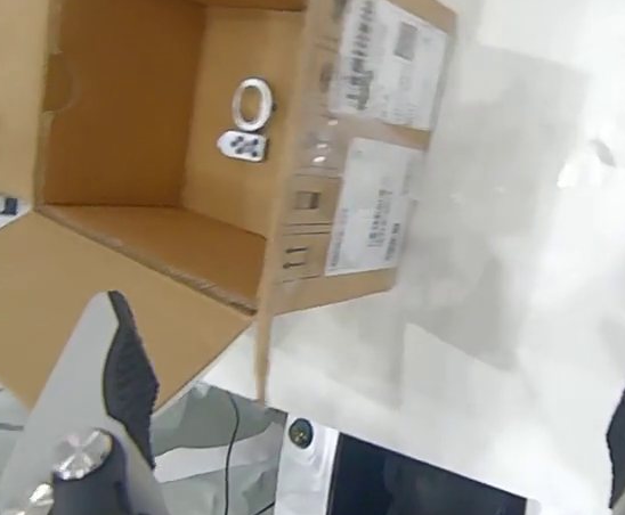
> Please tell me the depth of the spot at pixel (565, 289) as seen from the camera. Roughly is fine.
about 0.38 meters
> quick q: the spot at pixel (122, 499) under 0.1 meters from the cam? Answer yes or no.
yes
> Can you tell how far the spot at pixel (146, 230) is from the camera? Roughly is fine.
about 0.52 meters
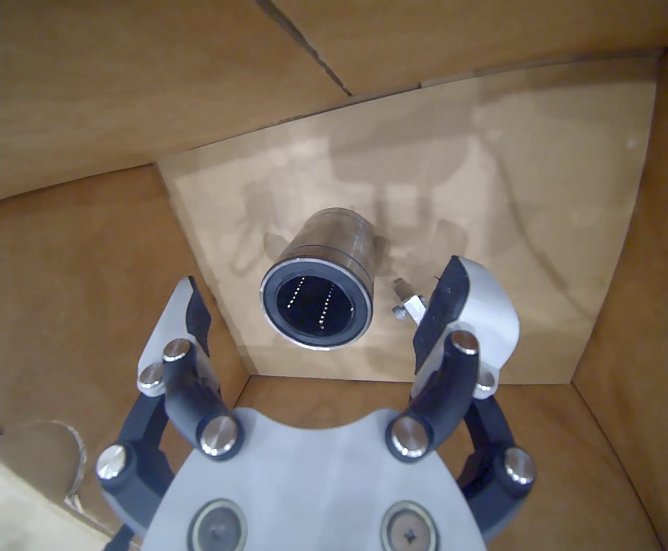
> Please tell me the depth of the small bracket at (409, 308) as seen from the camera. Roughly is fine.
about 0.15 meters
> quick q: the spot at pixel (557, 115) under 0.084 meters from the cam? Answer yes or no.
no
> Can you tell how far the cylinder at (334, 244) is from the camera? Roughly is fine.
about 0.11 meters
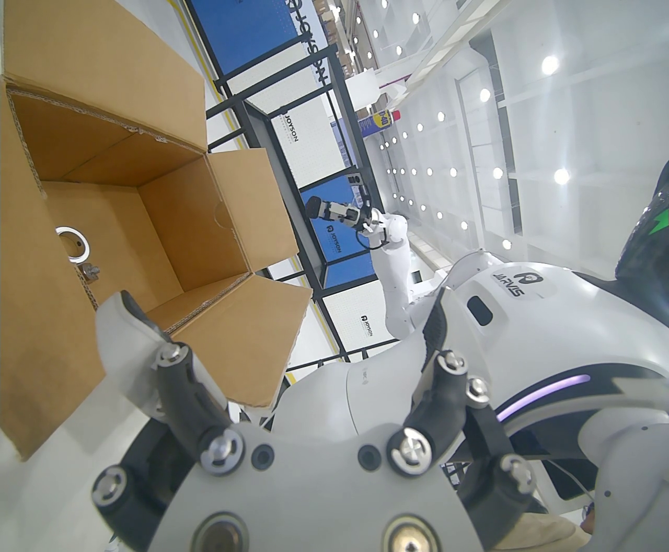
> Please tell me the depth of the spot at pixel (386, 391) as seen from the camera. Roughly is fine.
about 0.42 meters
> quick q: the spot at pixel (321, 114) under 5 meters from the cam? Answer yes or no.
yes
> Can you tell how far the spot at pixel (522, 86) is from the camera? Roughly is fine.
about 3.51 meters
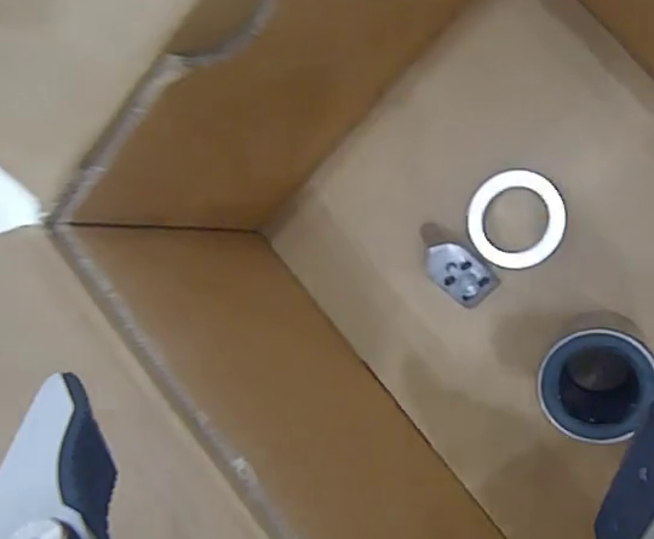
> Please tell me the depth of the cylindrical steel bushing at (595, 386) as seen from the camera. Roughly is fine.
about 0.29 meters
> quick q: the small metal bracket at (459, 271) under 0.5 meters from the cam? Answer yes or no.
yes
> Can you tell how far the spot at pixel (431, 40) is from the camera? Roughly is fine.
about 0.32 meters
